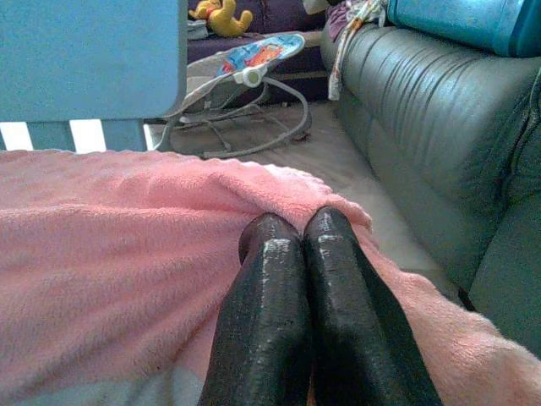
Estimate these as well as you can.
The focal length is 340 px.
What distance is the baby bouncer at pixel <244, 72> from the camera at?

The camera is 46.1 inches from the baby bouncer at pixel <244, 72>.

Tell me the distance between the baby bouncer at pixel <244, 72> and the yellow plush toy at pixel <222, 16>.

Just about 22.8 inches.

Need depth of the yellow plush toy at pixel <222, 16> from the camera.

61.5 inches, roughly.

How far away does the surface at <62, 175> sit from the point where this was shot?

Looks like 7.5 inches.

